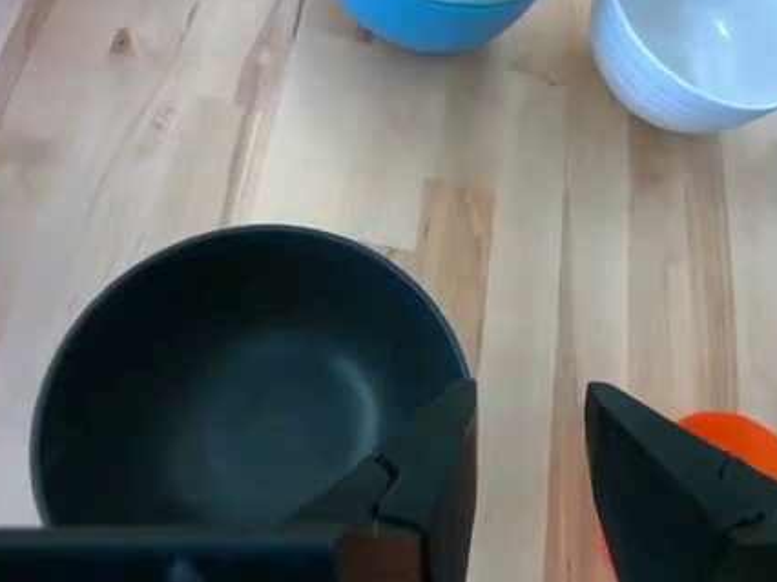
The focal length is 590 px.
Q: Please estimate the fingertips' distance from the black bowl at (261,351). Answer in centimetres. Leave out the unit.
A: 18.6
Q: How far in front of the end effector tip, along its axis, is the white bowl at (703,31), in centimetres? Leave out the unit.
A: 36.4
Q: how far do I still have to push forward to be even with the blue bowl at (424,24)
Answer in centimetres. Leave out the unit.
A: 24.5
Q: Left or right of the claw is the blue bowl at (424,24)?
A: left
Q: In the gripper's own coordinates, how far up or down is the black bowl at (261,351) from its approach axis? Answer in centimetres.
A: 5.4 down
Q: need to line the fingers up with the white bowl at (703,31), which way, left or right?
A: right
